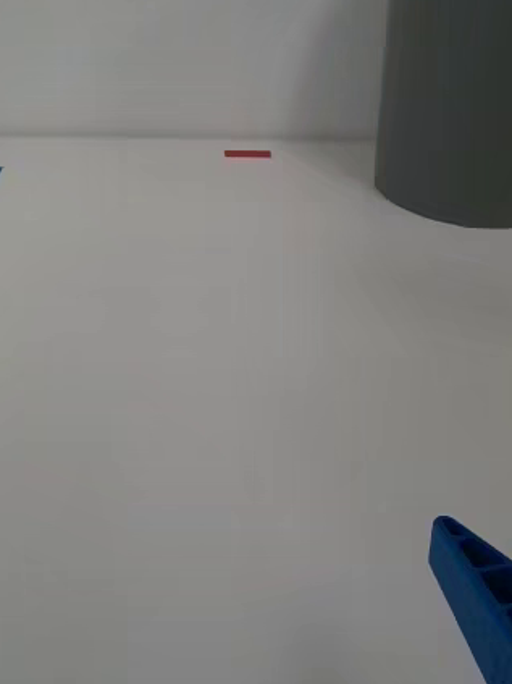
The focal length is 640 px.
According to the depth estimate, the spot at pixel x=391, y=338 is 15in from the camera.
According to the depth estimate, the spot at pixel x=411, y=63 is 19in from the camera.
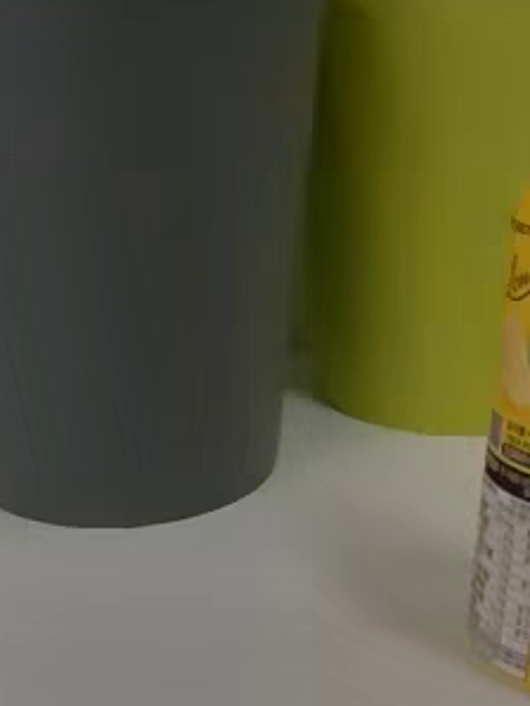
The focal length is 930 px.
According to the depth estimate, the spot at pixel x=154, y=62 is 13in from the camera.
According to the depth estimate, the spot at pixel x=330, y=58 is 18in from the camera.
